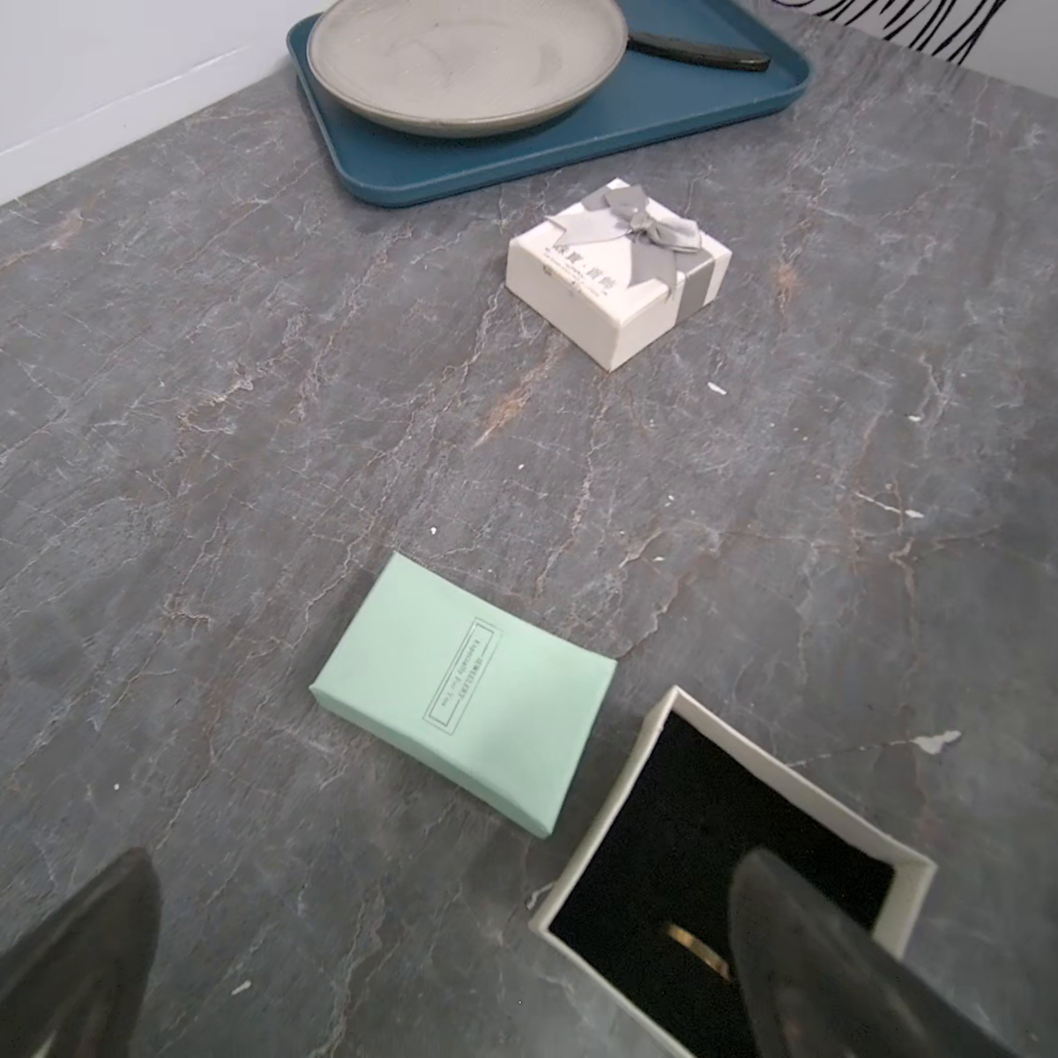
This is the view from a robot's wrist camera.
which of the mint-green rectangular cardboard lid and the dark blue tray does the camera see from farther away the dark blue tray
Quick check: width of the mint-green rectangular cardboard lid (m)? 0.049 metres
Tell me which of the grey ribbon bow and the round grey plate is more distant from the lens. the round grey plate
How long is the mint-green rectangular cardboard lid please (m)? 0.078 metres
